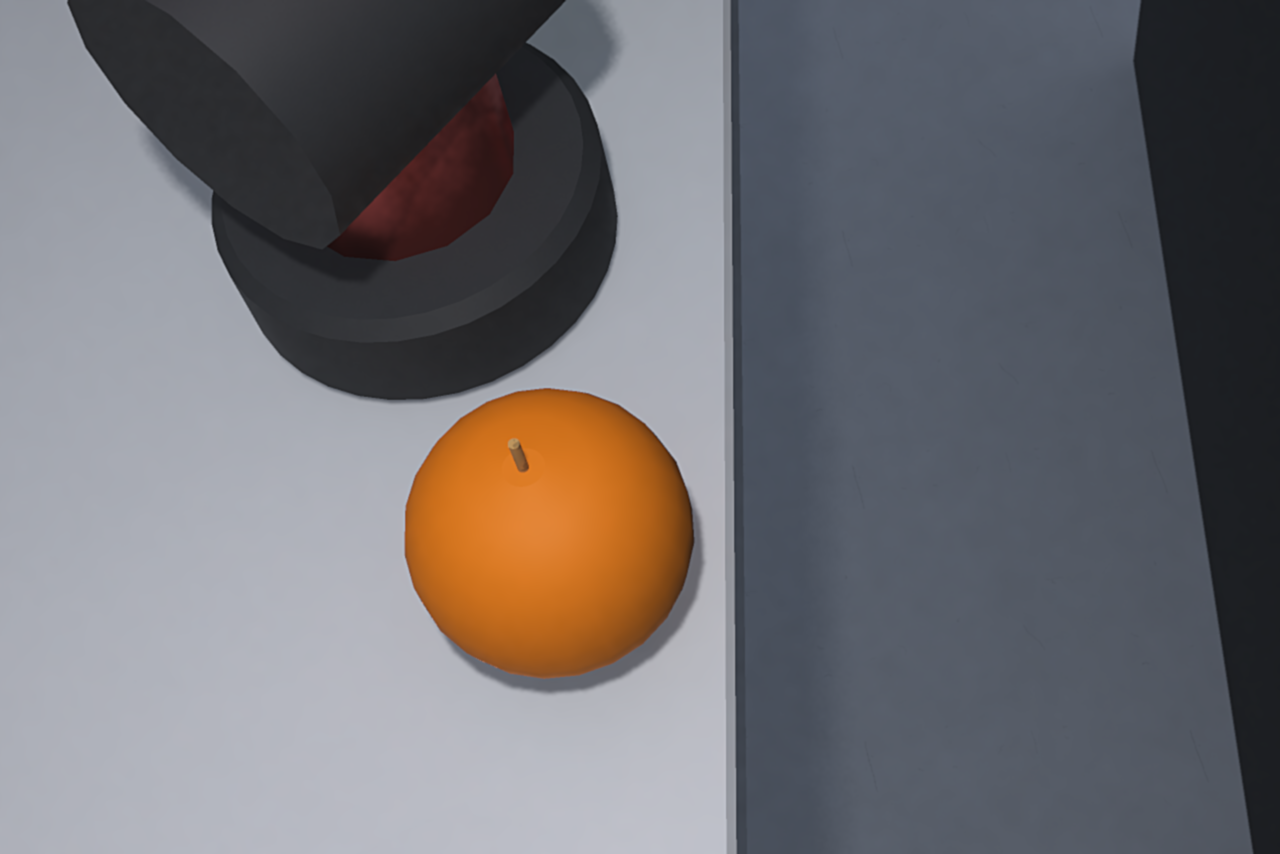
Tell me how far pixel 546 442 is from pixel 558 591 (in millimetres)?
32

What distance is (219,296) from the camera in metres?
0.50

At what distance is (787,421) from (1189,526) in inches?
12.63

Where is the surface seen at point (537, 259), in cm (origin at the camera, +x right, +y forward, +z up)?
(-2.5, 45.2, 4.1)

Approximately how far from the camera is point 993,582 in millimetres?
1400

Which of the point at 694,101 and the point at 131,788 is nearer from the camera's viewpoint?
the point at 131,788

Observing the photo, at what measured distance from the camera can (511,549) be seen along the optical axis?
0.39 m

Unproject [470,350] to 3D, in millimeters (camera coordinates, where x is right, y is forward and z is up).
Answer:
(-42, 458, 19)

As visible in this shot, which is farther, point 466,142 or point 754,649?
point 754,649

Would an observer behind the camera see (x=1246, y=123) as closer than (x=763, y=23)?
Yes

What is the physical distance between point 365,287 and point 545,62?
8.0 cm

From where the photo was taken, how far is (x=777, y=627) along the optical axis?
140.7 centimetres

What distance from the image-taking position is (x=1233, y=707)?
4.313ft

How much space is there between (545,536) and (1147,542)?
1091 millimetres

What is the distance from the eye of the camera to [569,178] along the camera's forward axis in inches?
18.17

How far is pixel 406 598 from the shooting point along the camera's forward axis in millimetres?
448

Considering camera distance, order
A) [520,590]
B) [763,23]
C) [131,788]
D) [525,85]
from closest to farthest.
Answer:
[520,590] < [131,788] < [525,85] < [763,23]

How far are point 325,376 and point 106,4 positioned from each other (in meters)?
0.12

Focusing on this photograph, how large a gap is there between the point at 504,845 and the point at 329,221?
0.469ft

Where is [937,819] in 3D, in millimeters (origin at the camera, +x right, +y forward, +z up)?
(211, 1314, -278)

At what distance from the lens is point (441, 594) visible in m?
0.40

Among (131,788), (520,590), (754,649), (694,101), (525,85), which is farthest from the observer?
(754,649)

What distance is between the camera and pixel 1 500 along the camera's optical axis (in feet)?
1.57
